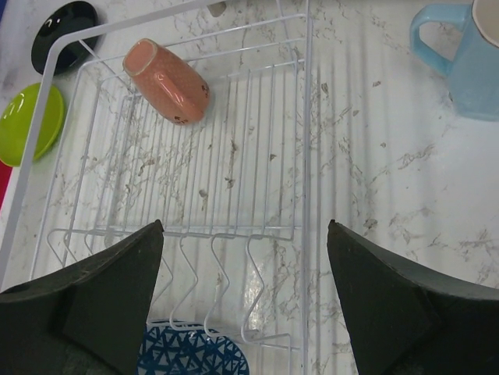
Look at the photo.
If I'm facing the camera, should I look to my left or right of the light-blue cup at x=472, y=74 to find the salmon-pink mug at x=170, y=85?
right
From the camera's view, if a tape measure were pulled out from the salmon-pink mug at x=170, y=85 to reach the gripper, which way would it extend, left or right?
right
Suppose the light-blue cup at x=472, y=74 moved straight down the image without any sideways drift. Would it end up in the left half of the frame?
no
